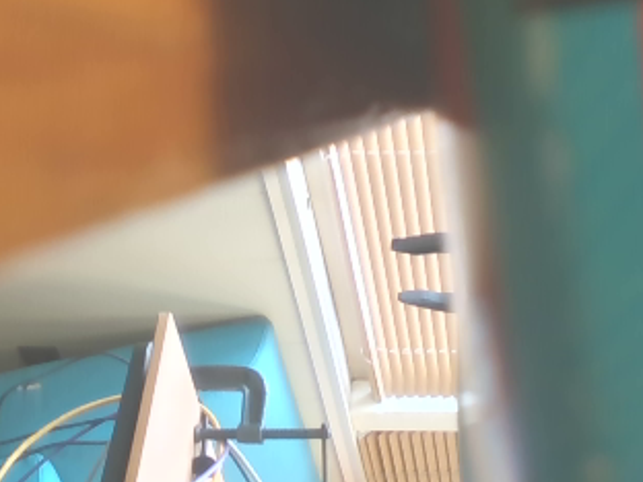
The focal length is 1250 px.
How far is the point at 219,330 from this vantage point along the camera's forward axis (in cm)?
213.6

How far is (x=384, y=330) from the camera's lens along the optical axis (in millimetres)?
2257

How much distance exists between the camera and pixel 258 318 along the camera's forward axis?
2141mm

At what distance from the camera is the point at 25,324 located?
2207 mm

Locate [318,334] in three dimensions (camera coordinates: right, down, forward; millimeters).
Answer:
(-5, 161, 2145)

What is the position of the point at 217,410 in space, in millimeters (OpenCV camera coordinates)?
(-120, 197, 1441)

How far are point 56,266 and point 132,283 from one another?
0.13m

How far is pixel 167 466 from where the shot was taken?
1204 mm

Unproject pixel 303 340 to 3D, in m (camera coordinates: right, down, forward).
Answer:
(-0.031, 0.175, 2.179)

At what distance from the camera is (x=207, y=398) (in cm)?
144.6

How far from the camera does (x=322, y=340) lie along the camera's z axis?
215.5 cm

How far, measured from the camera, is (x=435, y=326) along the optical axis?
2242mm

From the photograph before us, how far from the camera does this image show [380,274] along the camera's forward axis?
214.0 centimetres
